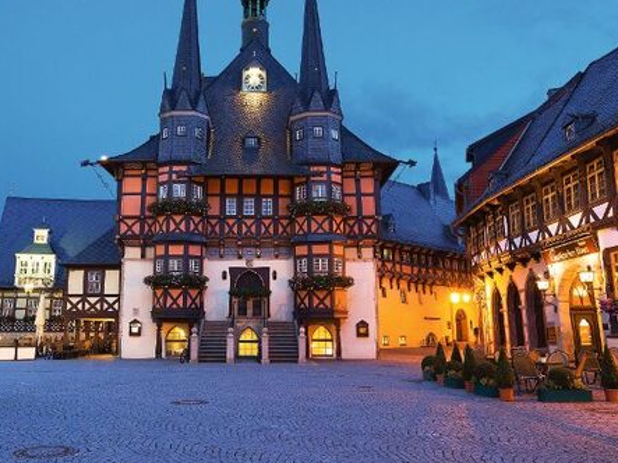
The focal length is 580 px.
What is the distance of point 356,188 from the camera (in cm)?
3525

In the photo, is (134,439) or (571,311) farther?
(571,311)

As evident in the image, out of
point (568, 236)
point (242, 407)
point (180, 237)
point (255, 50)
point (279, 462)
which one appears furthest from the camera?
point (255, 50)

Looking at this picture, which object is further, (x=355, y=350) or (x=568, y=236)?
(x=355, y=350)

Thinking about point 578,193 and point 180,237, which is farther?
point 180,237

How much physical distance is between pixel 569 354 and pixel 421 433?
48.6 feet

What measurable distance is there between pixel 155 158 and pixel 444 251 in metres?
26.8

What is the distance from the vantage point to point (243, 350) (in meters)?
31.8

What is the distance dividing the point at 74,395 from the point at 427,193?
50565 mm

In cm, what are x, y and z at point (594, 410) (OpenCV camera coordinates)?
(584, 368, 1251)

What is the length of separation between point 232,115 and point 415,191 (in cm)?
2615

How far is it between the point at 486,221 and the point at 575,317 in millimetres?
7872

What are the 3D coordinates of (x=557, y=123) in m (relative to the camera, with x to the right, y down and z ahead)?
(10.46, -4.60, 25.50)

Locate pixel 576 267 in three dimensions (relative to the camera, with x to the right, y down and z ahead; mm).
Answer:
(9513, 1259, 21629)

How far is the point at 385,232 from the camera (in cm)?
4550

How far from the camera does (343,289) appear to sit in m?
32.8

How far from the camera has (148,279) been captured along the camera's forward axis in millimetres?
31667

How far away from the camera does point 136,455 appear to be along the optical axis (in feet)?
25.8

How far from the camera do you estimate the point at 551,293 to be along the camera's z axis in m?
22.7

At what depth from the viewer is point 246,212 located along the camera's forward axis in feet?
112

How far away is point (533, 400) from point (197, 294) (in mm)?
21320

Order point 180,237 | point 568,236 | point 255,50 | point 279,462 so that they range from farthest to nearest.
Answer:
point 255,50 → point 180,237 → point 568,236 → point 279,462

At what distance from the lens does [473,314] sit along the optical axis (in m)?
52.1
